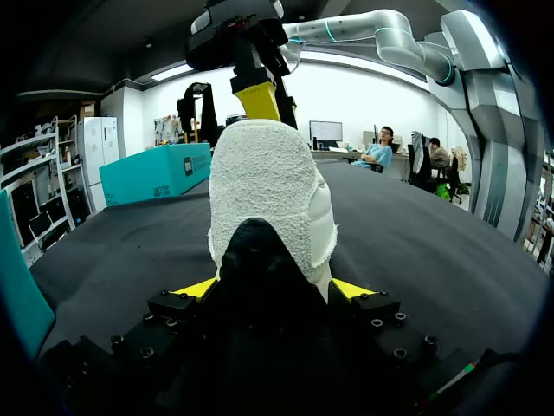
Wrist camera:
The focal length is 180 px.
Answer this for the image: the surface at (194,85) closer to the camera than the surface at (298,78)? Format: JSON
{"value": true}
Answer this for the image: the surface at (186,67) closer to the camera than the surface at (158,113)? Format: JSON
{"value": true}
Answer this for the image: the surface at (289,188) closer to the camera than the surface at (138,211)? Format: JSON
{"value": true}
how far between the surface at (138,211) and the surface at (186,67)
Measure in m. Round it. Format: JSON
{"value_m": 3.3}
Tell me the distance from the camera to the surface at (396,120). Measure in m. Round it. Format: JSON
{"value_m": 2.9}
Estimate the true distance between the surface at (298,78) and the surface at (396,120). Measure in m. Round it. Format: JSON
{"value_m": 2.2}
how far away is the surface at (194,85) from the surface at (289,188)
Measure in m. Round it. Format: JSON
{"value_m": 2.6}
